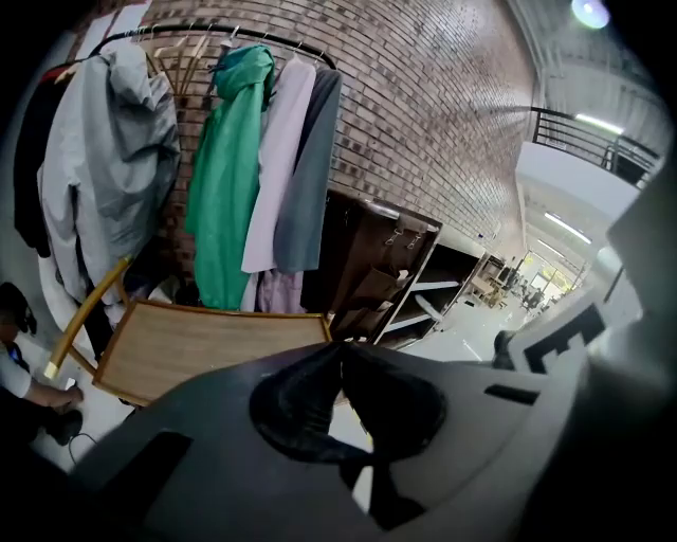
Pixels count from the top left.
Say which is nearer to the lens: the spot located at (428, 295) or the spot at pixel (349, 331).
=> The spot at pixel (349, 331).
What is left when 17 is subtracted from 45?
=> Subtracting 17 from 45 leaves 28.
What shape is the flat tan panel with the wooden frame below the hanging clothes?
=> It is roughly rectangular.
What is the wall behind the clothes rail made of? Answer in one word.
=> Brick
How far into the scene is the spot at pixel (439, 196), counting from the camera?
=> About 1163 millimetres.
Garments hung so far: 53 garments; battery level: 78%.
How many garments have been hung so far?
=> So far, 53 garments have been hung.
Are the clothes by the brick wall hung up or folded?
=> Hung up
